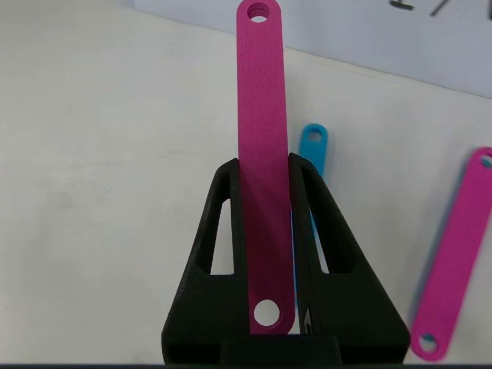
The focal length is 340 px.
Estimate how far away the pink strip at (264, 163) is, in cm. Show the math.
True size ≈ 1.8 cm
Edges: (239, 165), (288, 163)
Size in pixels = √((288 - 239)² + (165 - 163)²) = 49 px
Depth = focal length × true size / size in pixels = 340 × 1.8 / 49 = 12.5 cm
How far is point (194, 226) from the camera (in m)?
0.223
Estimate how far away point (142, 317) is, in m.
0.210
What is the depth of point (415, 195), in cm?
21.5
